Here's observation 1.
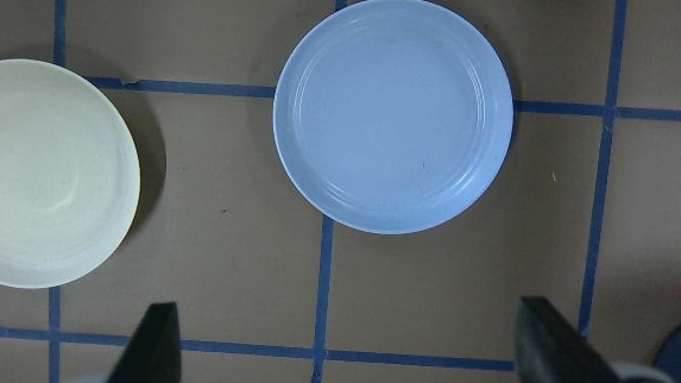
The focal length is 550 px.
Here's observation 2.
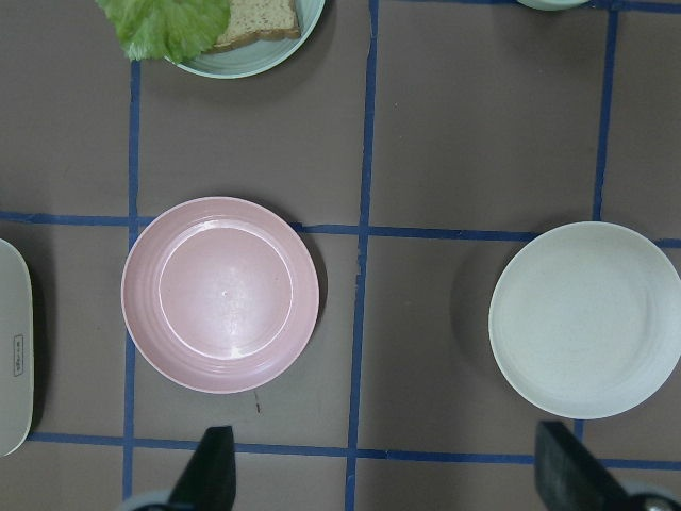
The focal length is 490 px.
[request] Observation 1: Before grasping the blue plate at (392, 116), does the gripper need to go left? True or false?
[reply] False.
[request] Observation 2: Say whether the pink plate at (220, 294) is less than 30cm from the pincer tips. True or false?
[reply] False.
